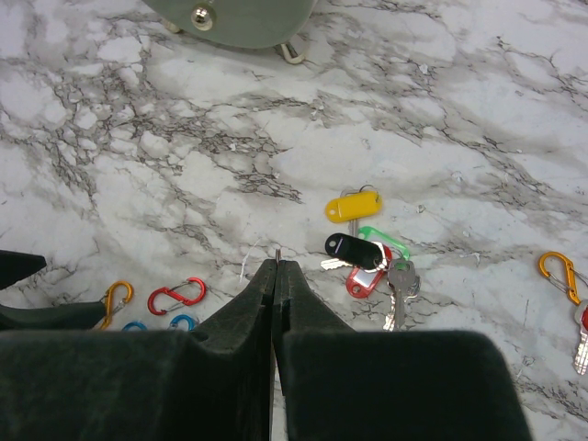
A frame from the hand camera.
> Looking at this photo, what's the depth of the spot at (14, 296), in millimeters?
326 mm
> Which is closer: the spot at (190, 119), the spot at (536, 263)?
The spot at (536, 263)
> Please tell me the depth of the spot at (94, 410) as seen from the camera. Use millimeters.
30 mm
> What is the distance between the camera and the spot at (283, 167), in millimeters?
338 mm
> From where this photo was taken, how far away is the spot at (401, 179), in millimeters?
320 mm
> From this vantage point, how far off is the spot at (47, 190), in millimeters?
362 mm
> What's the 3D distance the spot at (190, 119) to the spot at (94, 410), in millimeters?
373 mm
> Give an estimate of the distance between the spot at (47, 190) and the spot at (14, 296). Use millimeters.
106 mm
